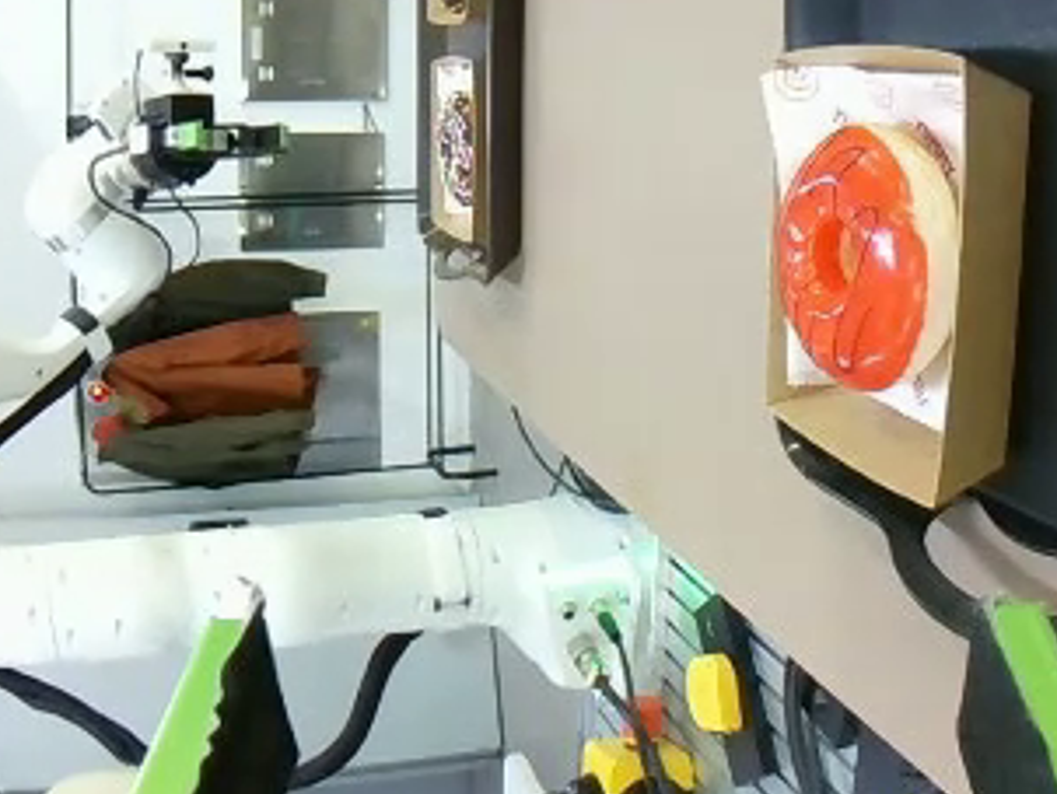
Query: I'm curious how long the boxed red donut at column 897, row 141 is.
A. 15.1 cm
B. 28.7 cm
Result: A
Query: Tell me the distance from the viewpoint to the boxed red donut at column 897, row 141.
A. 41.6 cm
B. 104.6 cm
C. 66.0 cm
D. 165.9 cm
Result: A
